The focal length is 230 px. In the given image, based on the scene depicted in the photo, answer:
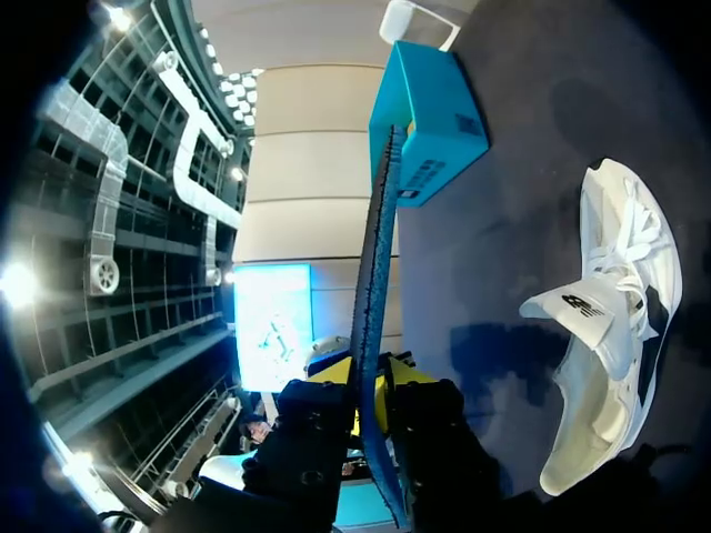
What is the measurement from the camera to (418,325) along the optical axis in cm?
72.7

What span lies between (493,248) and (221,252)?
268.40 inches

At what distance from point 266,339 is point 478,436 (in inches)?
65.69

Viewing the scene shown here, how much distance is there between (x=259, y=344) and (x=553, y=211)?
6.255 ft

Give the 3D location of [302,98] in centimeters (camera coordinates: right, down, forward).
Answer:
(-70.4, -179.8, 183.7)

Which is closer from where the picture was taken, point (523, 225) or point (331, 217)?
point (523, 225)

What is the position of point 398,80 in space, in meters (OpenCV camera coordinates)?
(0.068, -0.487, 0.441)

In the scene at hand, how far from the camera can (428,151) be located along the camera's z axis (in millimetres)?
359

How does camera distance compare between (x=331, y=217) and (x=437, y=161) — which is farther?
(x=331, y=217)

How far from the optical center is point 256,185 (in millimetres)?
2003

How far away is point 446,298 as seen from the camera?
541 mm

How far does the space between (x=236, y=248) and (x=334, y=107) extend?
1725 mm

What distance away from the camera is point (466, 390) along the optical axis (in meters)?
0.43

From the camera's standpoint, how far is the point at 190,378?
3.88m

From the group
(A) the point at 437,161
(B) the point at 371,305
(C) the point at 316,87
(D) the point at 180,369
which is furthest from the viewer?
(D) the point at 180,369

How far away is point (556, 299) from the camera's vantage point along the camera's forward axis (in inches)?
3.32

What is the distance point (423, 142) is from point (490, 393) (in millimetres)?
453

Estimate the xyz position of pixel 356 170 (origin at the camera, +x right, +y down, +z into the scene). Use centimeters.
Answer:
(-15.2, -102.2, 217.2)

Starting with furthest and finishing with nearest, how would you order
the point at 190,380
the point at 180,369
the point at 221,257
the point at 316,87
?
the point at 221,257 > the point at 190,380 > the point at 180,369 > the point at 316,87

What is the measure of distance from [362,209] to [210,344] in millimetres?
5313

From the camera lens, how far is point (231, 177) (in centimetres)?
512.4

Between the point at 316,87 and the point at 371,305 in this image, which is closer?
the point at 371,305

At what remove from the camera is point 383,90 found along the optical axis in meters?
0.48
